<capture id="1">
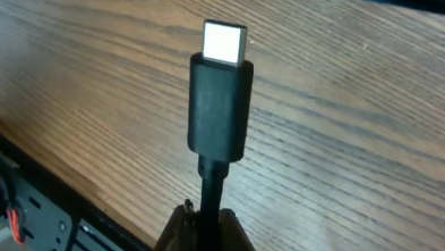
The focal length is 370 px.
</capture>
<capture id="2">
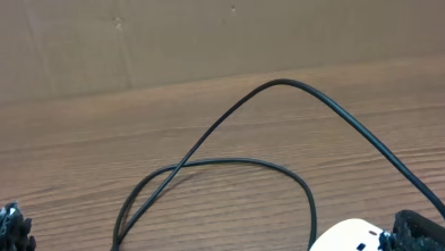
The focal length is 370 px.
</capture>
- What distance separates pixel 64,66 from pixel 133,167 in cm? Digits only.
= 29.2
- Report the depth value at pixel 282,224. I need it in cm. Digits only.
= 33.9
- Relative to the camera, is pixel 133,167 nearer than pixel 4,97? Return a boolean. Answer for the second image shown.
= true
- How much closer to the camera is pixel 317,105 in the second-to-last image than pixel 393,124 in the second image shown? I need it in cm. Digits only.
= 21.5
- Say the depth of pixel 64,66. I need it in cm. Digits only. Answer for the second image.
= 62.6
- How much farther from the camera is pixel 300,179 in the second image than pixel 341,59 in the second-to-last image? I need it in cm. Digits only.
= 16.5
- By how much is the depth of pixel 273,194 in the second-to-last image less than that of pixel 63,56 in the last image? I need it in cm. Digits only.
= 35.2
